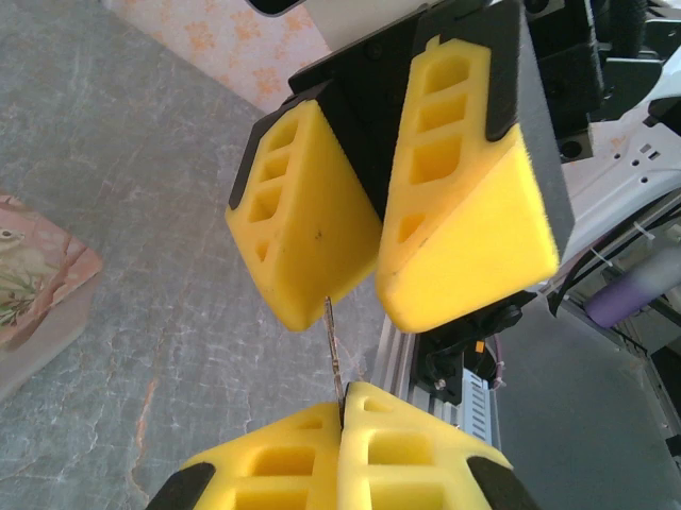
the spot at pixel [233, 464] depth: 6 cm
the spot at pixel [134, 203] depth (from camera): 46 cm
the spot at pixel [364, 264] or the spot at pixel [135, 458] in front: The spot at pixel [364, 264]
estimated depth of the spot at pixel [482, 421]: 50 cm
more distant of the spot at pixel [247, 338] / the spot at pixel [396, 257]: The spot at pixel [247, 338]
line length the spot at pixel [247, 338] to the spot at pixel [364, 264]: 31 cm
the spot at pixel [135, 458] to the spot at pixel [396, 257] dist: 31 cm
